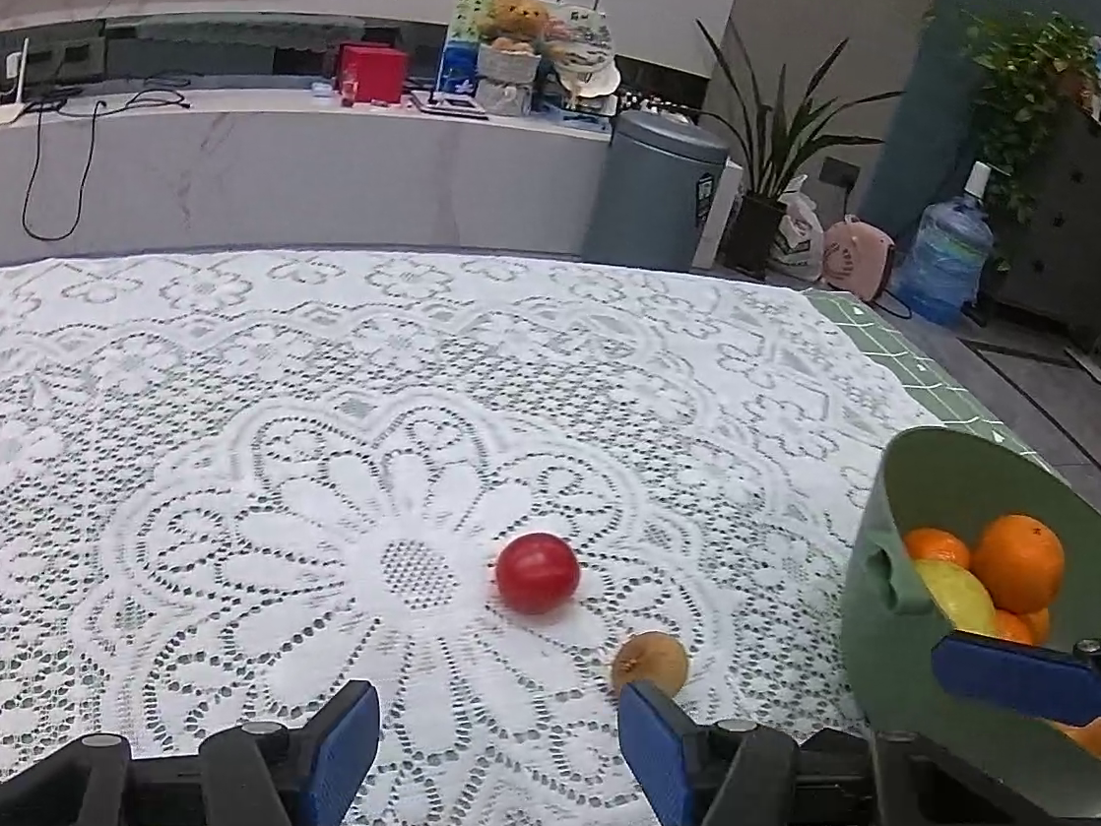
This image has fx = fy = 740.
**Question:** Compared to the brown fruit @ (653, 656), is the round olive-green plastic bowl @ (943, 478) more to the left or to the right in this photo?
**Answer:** right

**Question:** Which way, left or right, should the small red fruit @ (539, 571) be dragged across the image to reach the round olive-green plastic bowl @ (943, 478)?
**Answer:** right

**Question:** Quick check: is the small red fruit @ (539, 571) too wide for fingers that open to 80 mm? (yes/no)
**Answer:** No

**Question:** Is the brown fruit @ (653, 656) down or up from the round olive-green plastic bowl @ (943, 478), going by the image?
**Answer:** down

